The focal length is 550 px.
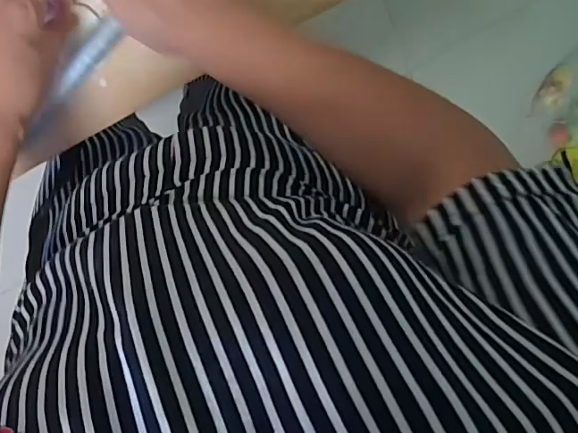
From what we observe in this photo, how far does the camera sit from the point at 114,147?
1.615 ft

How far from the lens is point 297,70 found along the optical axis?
0.377 metres

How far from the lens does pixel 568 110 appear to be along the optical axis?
63.52 inches

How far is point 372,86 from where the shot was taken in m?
0.349

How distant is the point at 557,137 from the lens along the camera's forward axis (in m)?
1.736

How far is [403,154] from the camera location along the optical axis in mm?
329

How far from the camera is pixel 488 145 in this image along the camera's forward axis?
1.061 ft
